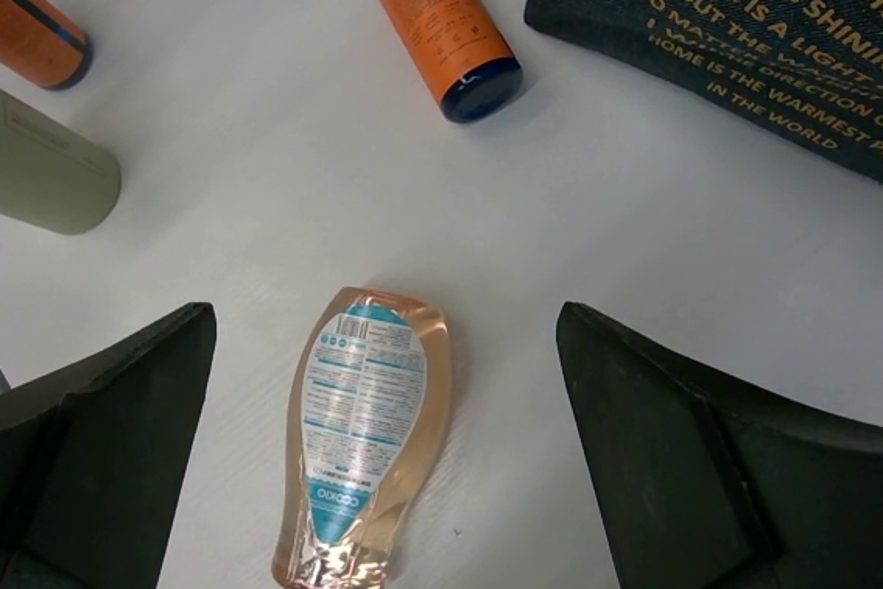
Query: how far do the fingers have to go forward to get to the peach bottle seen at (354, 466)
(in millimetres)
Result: About 34 mm, forward only.
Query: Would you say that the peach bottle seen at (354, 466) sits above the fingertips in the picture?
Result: No.
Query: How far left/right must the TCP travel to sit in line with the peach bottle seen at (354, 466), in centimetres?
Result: Close to 1.7 cm to the left.
